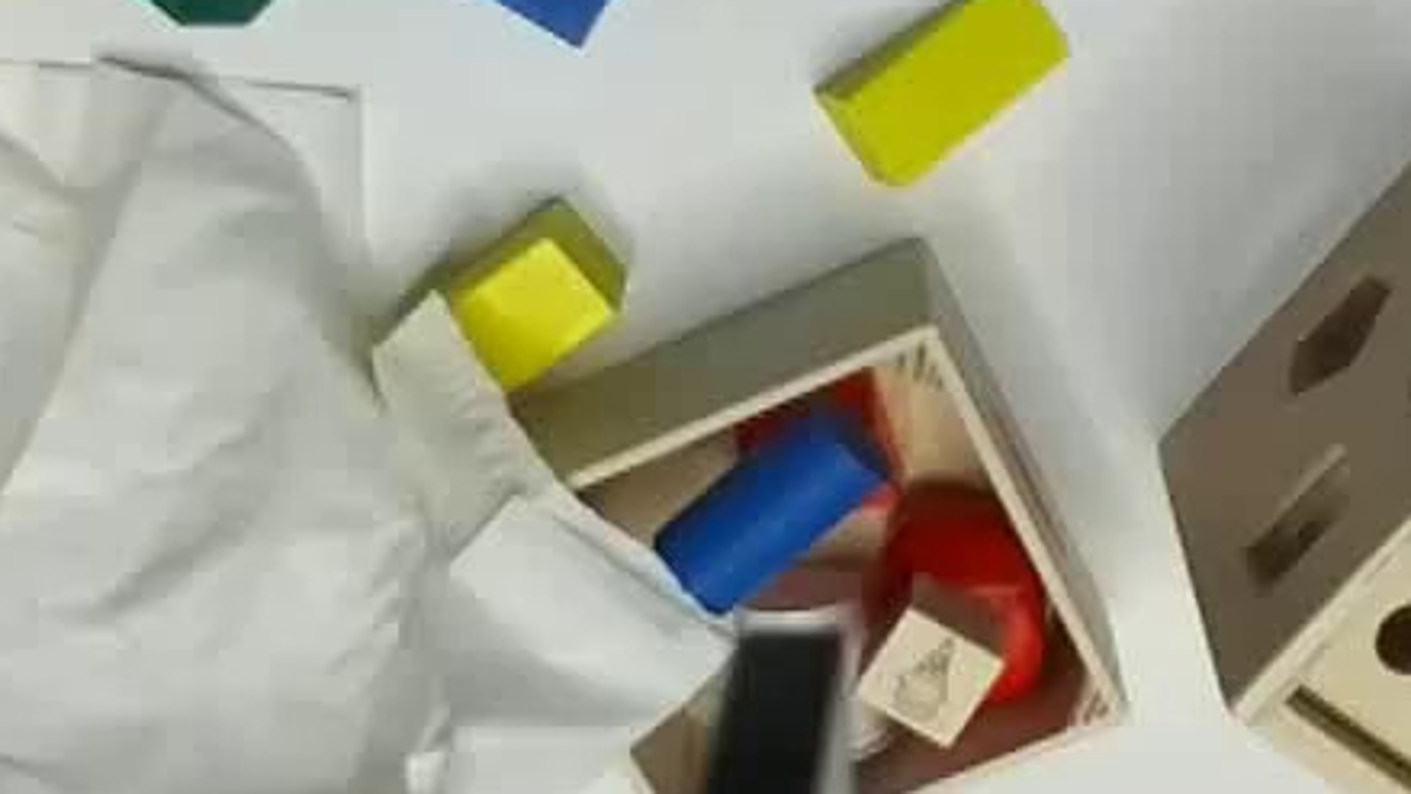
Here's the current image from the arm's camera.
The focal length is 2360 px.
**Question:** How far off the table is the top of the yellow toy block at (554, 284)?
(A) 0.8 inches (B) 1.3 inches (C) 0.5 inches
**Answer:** (B)

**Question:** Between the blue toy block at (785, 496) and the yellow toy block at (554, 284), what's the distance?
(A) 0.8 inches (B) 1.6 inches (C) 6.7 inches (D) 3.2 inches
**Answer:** (D)

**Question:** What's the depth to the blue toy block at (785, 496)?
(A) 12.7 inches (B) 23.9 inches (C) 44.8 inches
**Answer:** (B)

